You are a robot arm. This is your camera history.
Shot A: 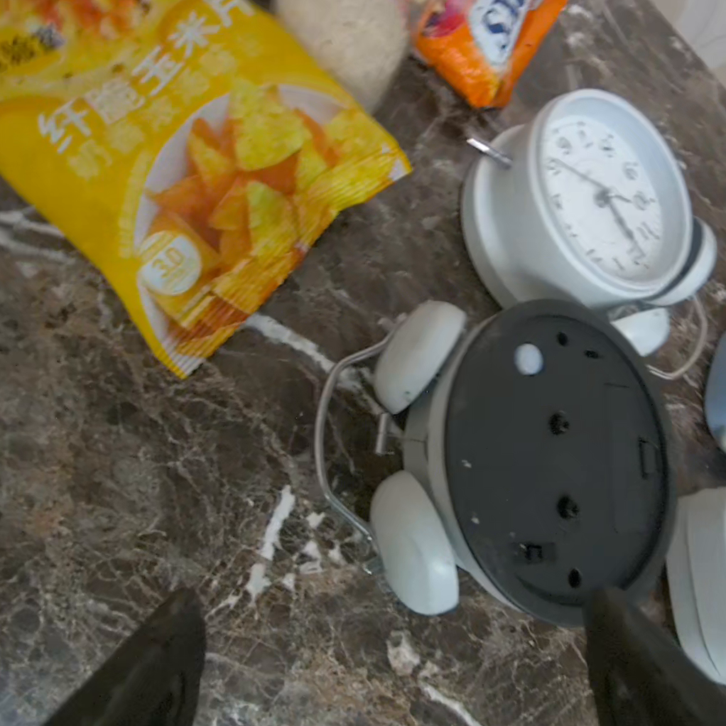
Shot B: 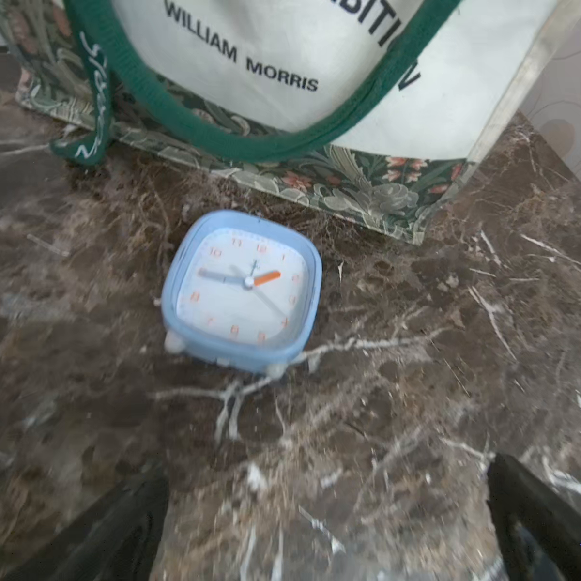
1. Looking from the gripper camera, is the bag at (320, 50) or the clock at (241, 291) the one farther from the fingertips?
The bag.
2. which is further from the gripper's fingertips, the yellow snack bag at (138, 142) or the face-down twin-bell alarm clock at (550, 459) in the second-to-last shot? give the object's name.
The yellow snack bag.
